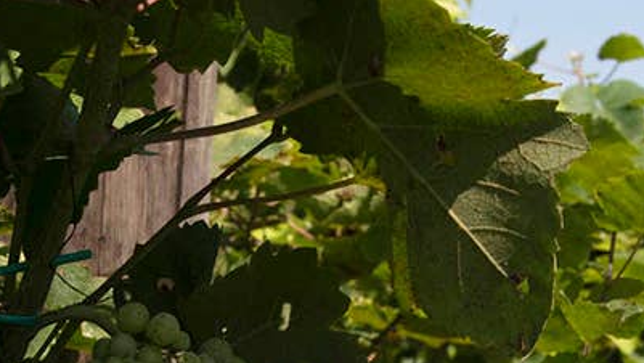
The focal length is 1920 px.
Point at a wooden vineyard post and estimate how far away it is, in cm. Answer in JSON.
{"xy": [150, 177], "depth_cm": 86.1}
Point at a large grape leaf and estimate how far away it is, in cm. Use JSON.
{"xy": [439, 148], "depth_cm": 63.4}
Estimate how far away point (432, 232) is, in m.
0.647
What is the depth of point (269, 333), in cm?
72.0
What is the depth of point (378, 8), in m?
0.608
